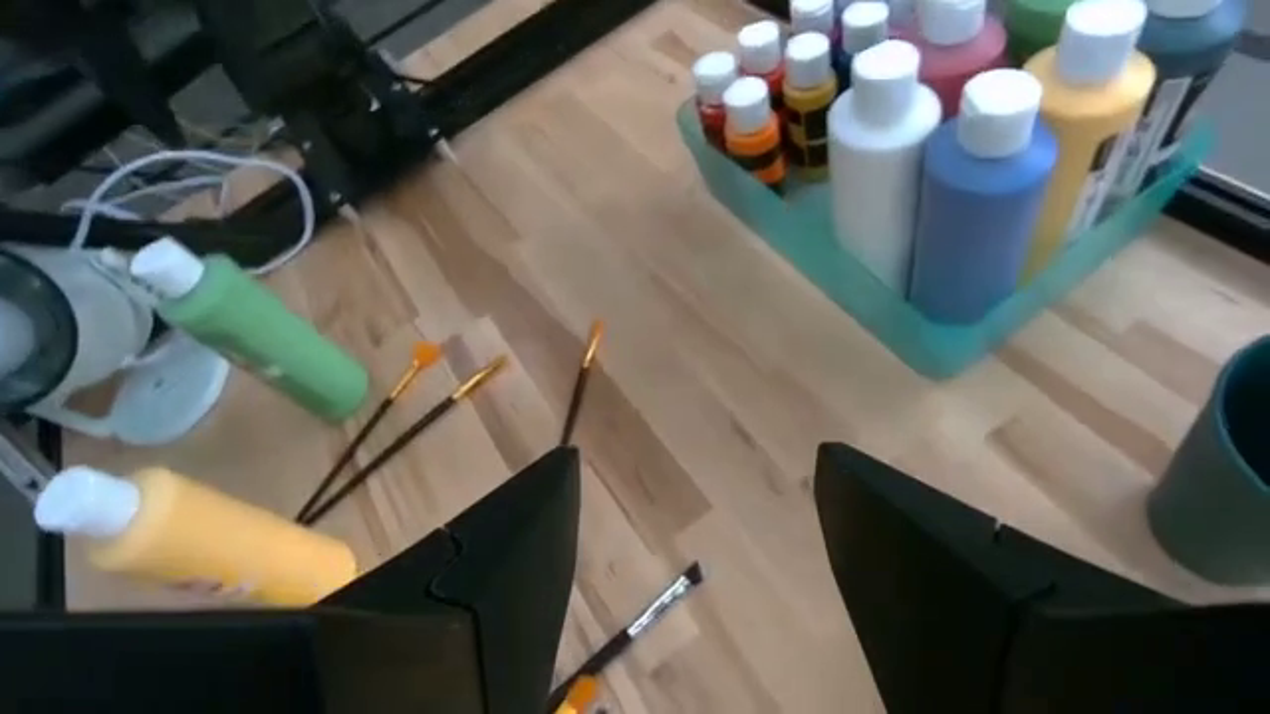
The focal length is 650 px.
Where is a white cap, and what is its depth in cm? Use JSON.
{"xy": [90, 502], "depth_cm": 27.3}
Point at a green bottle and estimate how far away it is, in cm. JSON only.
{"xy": [213, 300], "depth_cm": 36.5}
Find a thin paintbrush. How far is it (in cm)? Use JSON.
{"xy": [487, 373], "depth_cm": 45.4}
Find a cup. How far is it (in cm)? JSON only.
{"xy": [1211, 496], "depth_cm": 23.6}
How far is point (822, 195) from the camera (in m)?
0.457
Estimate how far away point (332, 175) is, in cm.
58.7
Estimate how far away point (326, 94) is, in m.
0.543
